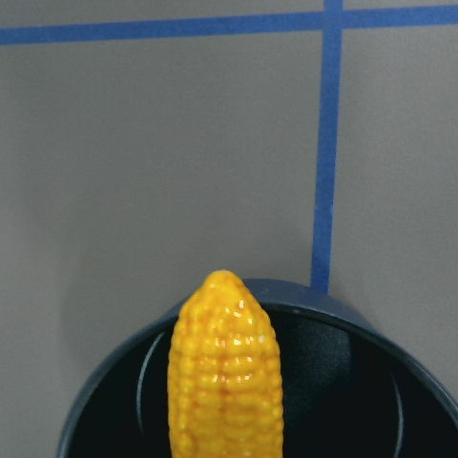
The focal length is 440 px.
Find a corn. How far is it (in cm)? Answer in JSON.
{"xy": [224, 362], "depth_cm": 12.3}
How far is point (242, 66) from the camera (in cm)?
24.6
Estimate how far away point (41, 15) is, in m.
0.264
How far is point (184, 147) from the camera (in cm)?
25.5
